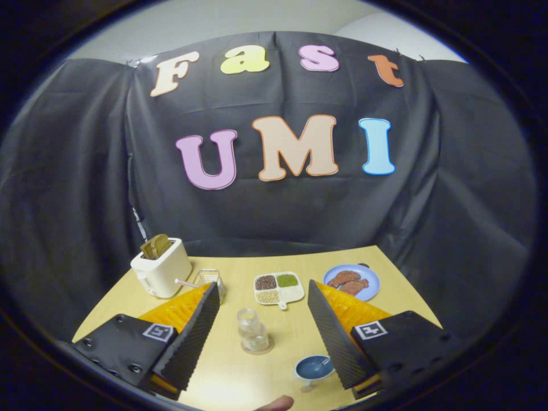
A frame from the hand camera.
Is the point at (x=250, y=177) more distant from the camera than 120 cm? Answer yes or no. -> no
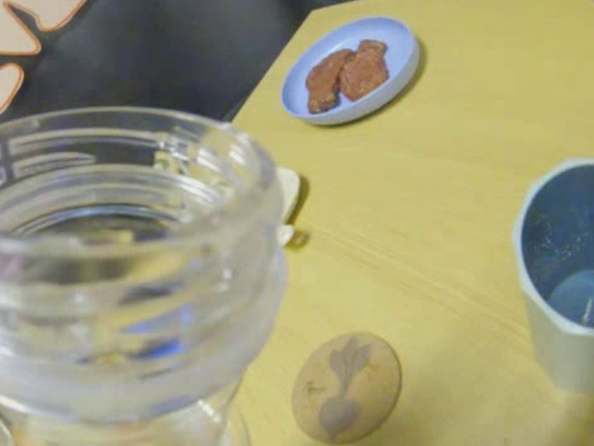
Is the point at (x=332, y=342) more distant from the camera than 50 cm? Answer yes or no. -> no
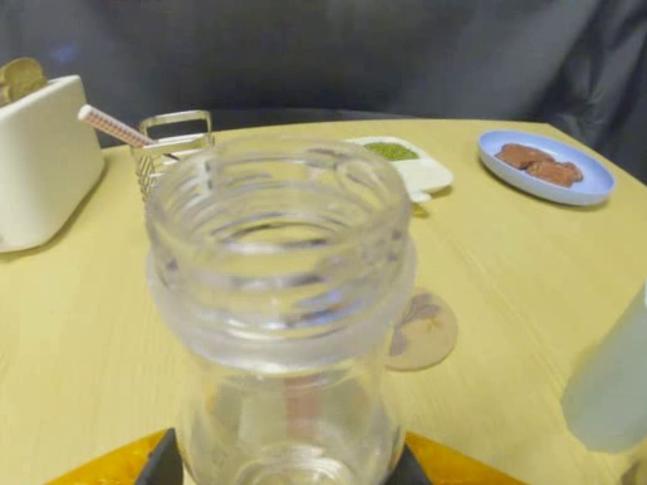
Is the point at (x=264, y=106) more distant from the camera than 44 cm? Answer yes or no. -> yes
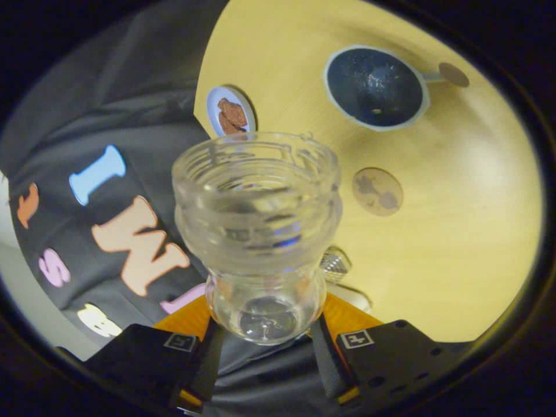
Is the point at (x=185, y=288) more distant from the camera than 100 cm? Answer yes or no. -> no
